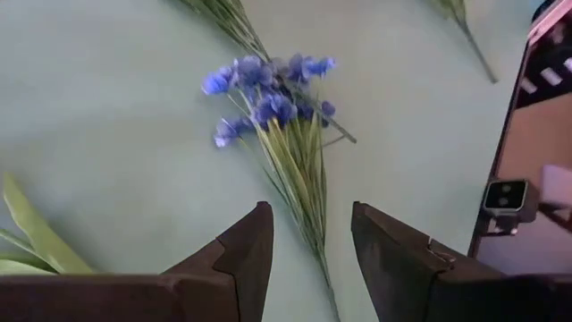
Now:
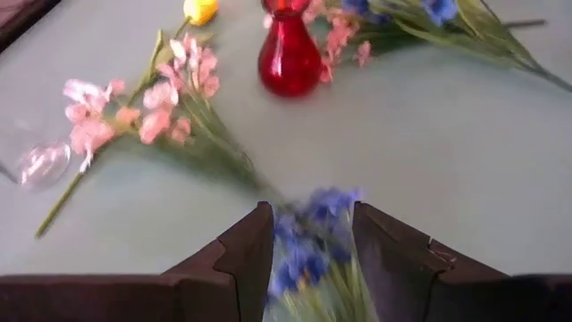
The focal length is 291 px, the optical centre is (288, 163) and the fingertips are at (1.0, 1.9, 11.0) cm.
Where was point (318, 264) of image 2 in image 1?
[286, 112]
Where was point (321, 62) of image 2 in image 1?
out of view
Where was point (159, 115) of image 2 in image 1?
out of view
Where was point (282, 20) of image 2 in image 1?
out of view
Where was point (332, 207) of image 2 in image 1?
[305, 71]
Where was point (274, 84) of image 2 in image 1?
out of view
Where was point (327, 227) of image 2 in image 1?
[298, 88]
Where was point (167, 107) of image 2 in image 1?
out of view
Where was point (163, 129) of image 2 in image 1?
out of view
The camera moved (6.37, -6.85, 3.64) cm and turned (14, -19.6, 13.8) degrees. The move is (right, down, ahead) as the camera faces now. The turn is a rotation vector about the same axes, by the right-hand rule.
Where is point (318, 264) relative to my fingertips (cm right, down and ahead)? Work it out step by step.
Match in image 1: (286, 112)
Lens distortion: small
With the camera's turn undone = (286, 112) rotated by (-14, 19.6, -13.8) degrees = (384, 172)
Disparity in y = 172 - 264 = -92 px
Pixels from centre = 172 - 163 = 9 px
Depth = (focal length * move down - pixels from centre * move ahead) / disparity = (291 * (-6.85) - 9 * 3.64) / (-92) = (-1993.35 - 32.76) / (-92) = -2026.11 / (-92) = 22.0 cm
Right of the camera = (x - centre x) * depth / focal length = (318 - 288) * 22.0 / 291 = 2.3 cm
Down from the camera = (y - centre y) * depth / focal length = (264 - 163) * 22.0 / 291 = 7.6 cm
Offset = (right, down, depth) - fingertips = (2.3, 7.6, 22.0) - (1.0, 1.9, 11.0) = (1.3, 5.7, 11.0) cm
Is that point where the fingertips would close? no
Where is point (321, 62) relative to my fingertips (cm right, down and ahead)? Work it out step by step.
Match in image 1: out of view, so can't triangulate
Depth ≈ 30.5 cm
Right of the camera = (x - centre x) * depth / focal length = (321 - 288) * 30.5 / 291 = 3.5 cm
Down from the camera = (y - centre y) * depth / focal length = (62 - 163) * 30.5 / 291 = -10.6 cm
Offset = (right, down, depth) - fingertips = (3.5, -10.6, 30.5) - (1.0, 1.9, 11.0) = (2.5, -12.5, 19.5) cm
Is that point where the fingertips would close? no
